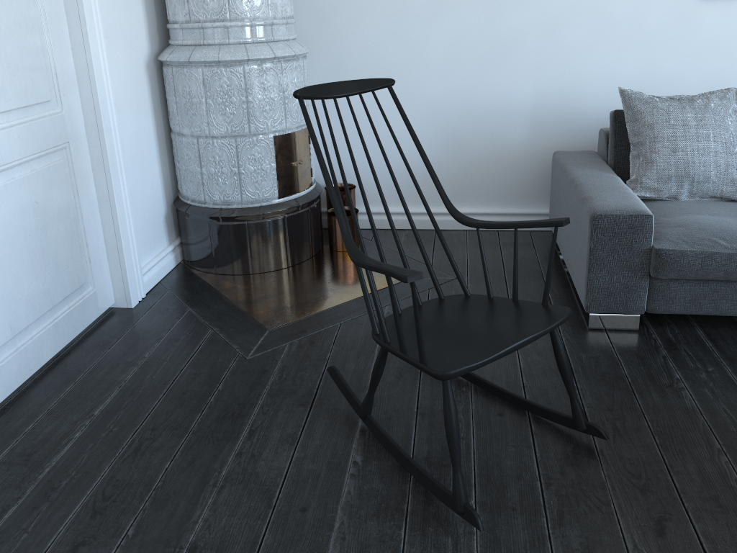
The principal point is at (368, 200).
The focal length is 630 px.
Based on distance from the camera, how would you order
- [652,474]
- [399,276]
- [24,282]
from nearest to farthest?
[399,276] → [652,474] → [24,282]

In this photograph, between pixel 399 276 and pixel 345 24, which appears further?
pixel 345 24

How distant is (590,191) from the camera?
2549 millimetres

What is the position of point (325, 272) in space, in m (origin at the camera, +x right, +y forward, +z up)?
(-0.21, 3.08, -0.35)

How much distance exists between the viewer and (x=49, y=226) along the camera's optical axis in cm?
234

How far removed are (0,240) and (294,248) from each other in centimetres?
136

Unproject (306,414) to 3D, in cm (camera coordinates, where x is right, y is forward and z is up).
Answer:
(-20, 201, -68)

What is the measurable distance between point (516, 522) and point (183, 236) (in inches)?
85.6

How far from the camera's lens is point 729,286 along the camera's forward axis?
7.61 feet

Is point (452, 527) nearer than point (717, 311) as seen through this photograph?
Yes

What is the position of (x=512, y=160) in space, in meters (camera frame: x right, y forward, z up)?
(0.79, 3.45, 0.22)

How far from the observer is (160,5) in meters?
3.09

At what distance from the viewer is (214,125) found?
290 cm

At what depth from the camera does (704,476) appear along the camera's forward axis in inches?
66.7

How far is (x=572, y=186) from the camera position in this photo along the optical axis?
270 centimetres

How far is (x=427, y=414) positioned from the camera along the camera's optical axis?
1.99 meters

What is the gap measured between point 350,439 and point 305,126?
1677 mm

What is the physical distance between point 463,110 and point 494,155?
0.30m

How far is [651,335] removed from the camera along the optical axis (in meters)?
2.41

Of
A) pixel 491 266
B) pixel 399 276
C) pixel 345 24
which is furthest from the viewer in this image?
pixel 345 24

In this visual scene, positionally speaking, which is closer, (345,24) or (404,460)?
(404,460)

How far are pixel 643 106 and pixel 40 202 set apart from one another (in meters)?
2.46

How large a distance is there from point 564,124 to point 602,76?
11.8 inches
